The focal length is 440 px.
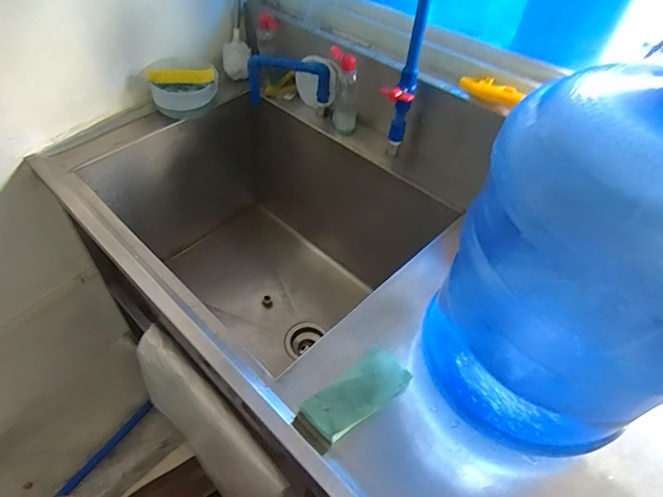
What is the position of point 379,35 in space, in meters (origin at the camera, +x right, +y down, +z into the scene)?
(0.097, -0.449, 0.944)

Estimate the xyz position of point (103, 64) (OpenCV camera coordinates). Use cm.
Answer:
(-46.7, -37.5, 85.9)

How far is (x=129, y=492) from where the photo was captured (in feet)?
3.769

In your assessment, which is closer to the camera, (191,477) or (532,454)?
(532,454)

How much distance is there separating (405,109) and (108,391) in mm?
1112

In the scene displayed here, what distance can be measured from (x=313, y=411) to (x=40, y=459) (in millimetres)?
1052

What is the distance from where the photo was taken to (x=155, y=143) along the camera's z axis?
2.973 feet

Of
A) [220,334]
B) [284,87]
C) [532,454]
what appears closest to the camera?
[532,454]

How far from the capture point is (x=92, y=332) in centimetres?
112.2

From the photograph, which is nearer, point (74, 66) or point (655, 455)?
point (655, 455)

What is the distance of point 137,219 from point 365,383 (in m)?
0.723

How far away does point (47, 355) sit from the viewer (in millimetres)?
1050

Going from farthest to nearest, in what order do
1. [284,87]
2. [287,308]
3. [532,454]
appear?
[287,308] → [284,87] → [532,454]

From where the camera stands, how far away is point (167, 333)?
0.989 metres

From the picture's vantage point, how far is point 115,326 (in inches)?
46.64

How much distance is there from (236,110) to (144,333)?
0.561 meters

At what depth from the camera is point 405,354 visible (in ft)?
2.030

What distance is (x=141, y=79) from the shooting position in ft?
2.950

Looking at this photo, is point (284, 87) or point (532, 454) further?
point (284, 87)

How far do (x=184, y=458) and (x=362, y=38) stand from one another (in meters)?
1.203

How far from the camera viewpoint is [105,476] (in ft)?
3.699

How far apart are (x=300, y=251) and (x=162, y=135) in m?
0.496

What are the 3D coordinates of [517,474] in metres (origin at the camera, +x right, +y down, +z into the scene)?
(0.216, 0.267, 0.528)
